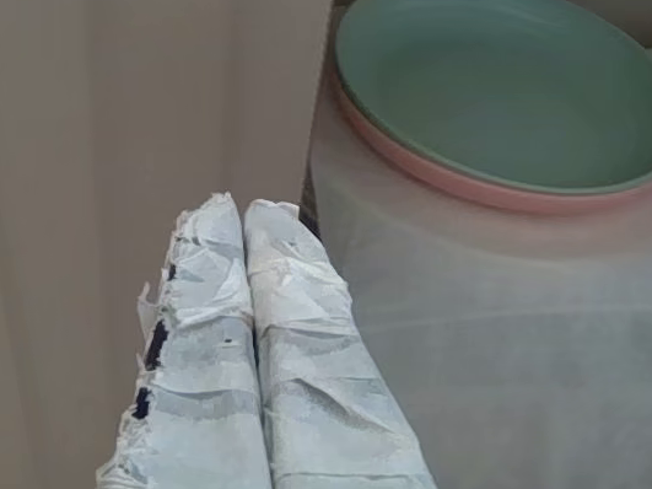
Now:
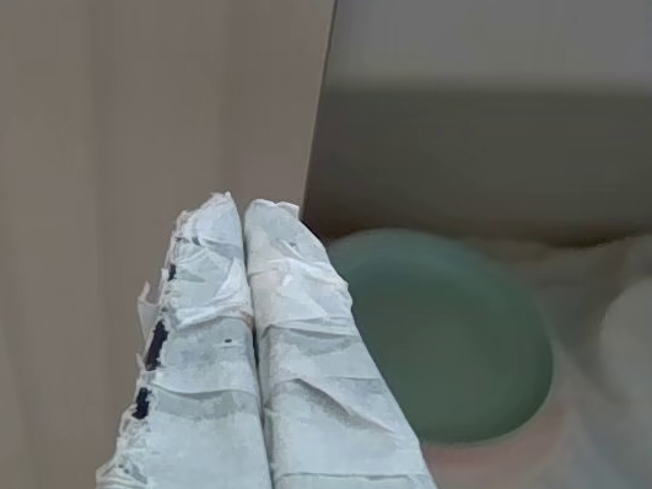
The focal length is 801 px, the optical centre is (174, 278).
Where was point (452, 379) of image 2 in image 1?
[544, 136]
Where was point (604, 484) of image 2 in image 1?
out of view
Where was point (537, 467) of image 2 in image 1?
out of view
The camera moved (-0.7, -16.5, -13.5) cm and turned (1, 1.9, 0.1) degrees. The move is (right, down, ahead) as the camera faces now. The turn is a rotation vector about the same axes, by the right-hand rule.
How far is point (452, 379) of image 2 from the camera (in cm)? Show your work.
Match in image 1: (544, 136)
Lens distortion: small
Corrected for the turn = (544, 136) rotated by (-1, -1.9, -0.1) degrees = (511, 152)
Shift in y = 152 − 379 = -227 px
Pixels from centre = 152 − 278 = -126 px
Depth = (focal length × move down − pixels from centre × move ahead) / shift = (801 × (-16.5) − (-126) × (-13.5)) / (-227) = (-13216.5 − 1701) / (-227) = -14917.5 / (-227) = 65.7 cm
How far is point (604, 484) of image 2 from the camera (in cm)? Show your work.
Match in image 1: out of view, so can't triangulate
Depth by eye ≈ 59.3 cm
